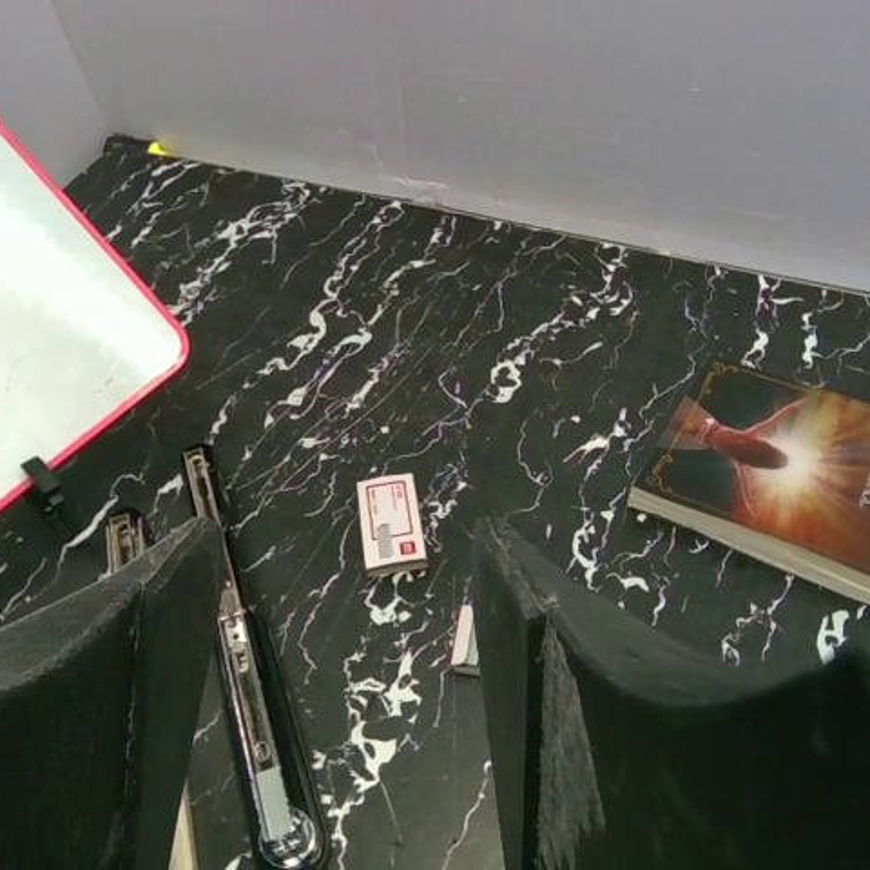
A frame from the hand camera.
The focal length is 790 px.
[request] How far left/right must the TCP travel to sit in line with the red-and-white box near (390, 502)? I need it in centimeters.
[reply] right 1.5 cm
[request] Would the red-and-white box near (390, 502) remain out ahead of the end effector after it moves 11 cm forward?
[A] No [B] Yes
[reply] B
